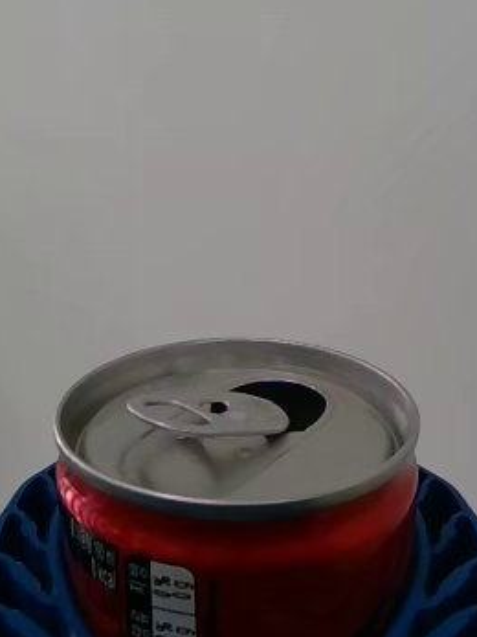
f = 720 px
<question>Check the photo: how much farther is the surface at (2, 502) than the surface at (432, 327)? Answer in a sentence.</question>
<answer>Along the optical axis, the surface at (2, 502) is offset behind the surface at (432, 327) by 375 mm.</answer>
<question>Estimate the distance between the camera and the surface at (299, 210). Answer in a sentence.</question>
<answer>From the viewpoint of this photo, the surface at (299, 210) is 313 mm away.</answer>
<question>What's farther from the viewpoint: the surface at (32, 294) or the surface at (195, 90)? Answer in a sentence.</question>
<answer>Depth comparison of the surface at (32, 294) and the surface at (195, 90): the farther is the surface at (32, 294).</answer>
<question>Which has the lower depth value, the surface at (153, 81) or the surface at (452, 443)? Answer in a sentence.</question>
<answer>Between the surface at (153, 81) and the surface at (452, 443), the lens is nearest to the surface at (452, 443).</answer>
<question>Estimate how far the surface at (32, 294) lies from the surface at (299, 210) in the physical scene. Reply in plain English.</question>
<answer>Straight-line distance, the surface at (299, 210) to the surface at (32, 294): 260 mm.</answer>
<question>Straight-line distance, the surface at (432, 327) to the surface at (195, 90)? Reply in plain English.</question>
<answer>Straight-line distance, the surface at (432, 327) to the surface at (195, 90): 153 mm.</answer>
